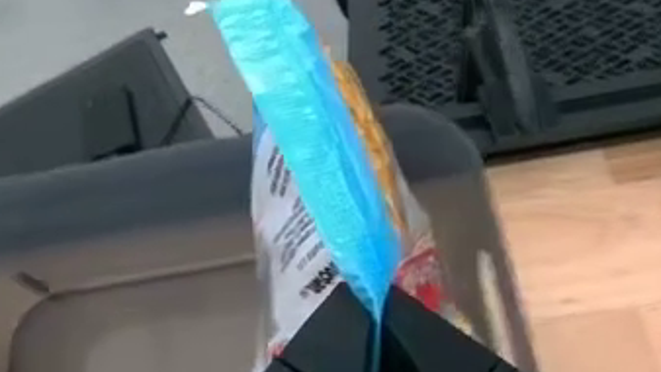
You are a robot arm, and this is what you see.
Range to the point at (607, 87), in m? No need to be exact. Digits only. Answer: 0.25
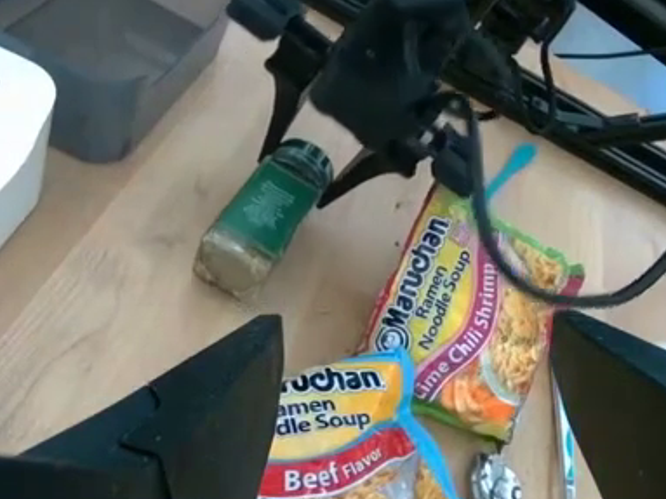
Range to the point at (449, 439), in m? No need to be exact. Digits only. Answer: 0.35
